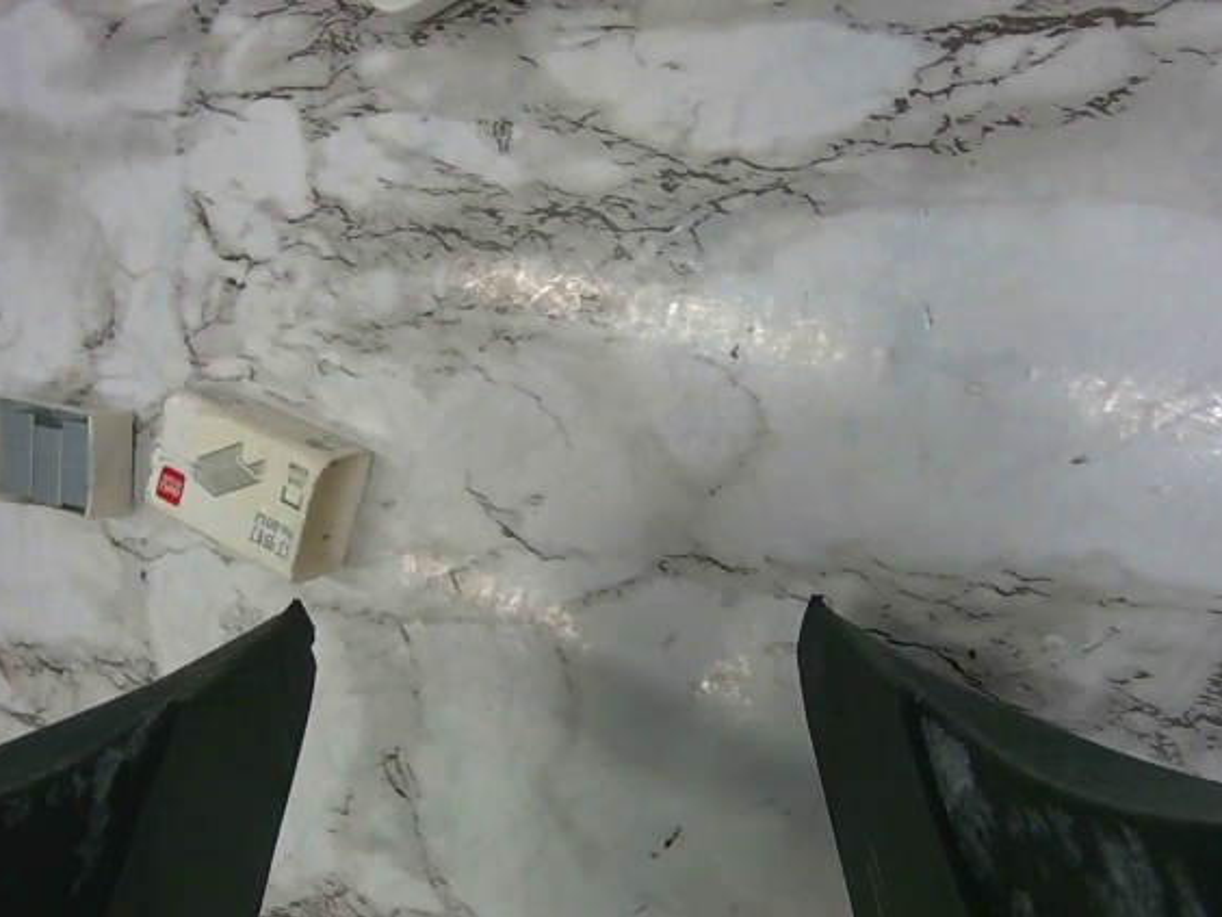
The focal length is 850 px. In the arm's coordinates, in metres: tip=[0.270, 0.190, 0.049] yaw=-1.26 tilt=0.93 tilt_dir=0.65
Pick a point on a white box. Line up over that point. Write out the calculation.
White box: at (263, 482)
Where the gripper would land: (628, 615)
Error right in the picture ≈ -0.085 m
Error up in the picture ≈ 0.030 m
Picture right, in the arm's axes = (cos(yaw), sin(yaw)) = (cos(-1.26), sin(-1.26)) = (0.306, -0.952)
Picture up, in the arm's axes = (-sin(yaw), cos(yaw)) = (0.952, 0.306)
Move = error right × picture right + error up × picture up = -0.085 × (0.306, -0.952) + 0.030 × (0.952, 0.306) = (0.003, 0.090) m
New position = tip + move = (0.270, 0.190) + (0.003, 0.090) = (0.273, 0.280) m
Length of the move = √(0.003² + 0.090²) = 0.090 m
Lined up to begin with (within 0.02 m)? 0.090 ≥ 0.02, so no
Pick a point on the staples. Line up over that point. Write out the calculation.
Staples: at (48, 456)
Where the gripper would land: (628, 615)
Error right in the picture ≈ -0.168 m
Error up in the picture ≈ 0.039 m
Picture right, in the arm's axes = (cos(yaw), sin(yaw)) = (cos(-1.26), sin(-1.26)) = (0.306, -0.952)
Picture up, in the arm's axes = (-sin(yaw), cos(yaw)) = (0.952, 0.306)
Move = error right × picture right + error up × picture up = -0.168 × (0.306, -0.952) + 0.039 × (0.952, 0.306) = (-0.014, 0.172) m
New position = tip + move = (0.270, 0.190) + (-0.014, 0.172) = (0.256, 0.362) m
Length of the move = √((-0.014)² + 0.172²) = 0.173 m
Lined up to begin with (within 0.02 m)? 0.173 ≥ 0.02, so no
